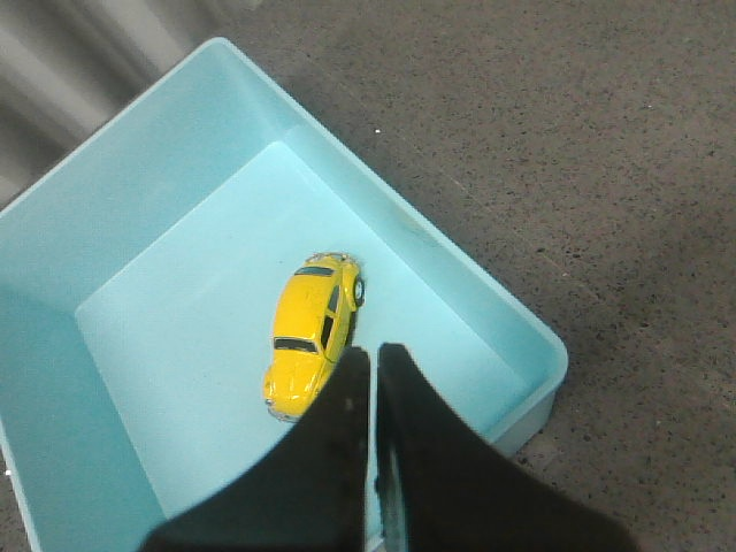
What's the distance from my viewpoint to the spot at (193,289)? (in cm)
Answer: Estimated at 42cm.
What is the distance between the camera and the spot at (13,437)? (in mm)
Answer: 294mm, roughly.
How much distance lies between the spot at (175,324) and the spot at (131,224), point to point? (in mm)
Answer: Estimated: 87mm.
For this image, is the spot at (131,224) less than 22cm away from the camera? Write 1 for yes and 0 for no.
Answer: 0
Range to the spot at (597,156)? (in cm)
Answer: Maybe 38cm.
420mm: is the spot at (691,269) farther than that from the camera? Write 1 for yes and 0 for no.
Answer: 0
